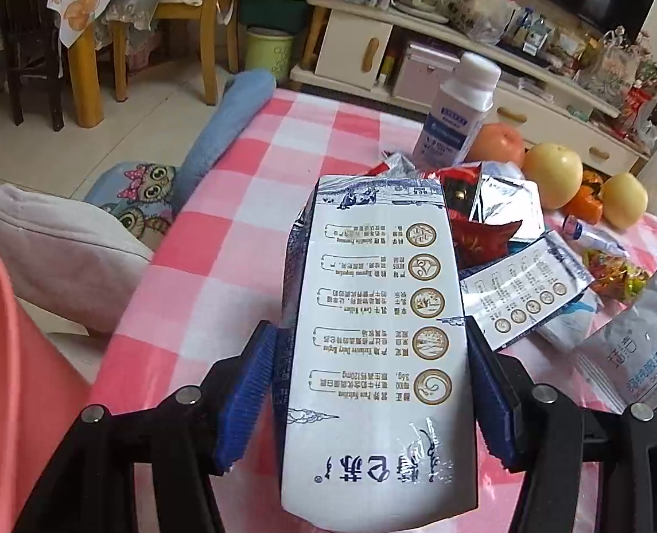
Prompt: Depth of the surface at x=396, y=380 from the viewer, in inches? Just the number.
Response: 3.9

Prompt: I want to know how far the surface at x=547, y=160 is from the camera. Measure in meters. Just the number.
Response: 0.324

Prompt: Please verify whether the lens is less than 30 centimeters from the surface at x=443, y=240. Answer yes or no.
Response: yes

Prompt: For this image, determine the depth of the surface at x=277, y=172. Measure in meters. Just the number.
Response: 0.310

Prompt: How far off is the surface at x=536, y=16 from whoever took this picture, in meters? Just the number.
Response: 1.067

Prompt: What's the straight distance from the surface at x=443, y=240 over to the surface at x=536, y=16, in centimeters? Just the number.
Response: 168.9

